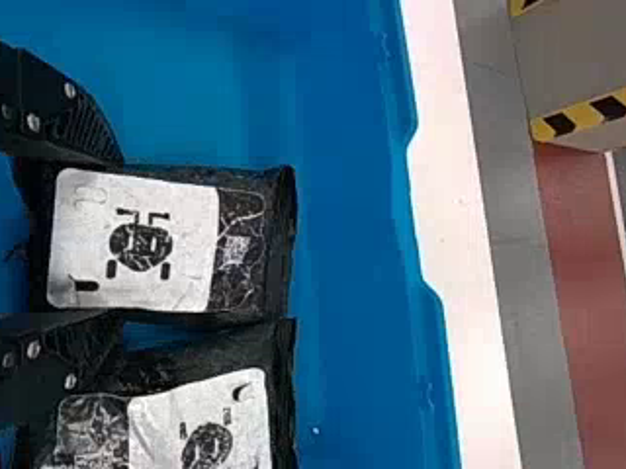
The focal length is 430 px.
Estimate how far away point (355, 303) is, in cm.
23.4
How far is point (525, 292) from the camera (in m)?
1.784
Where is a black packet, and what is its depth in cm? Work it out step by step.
Pixel: (206, 219)
Edges: (155, 321), (156, 166)
Size in the image = sqrt((156 - 155)**2 + (321 - 166)**2) = 155 px
Actual size ~ 7.1 cm
Depth = focal length * actual size / size in the image = 430 * 7.1 / 155 = 19.7 cm
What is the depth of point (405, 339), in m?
0.211
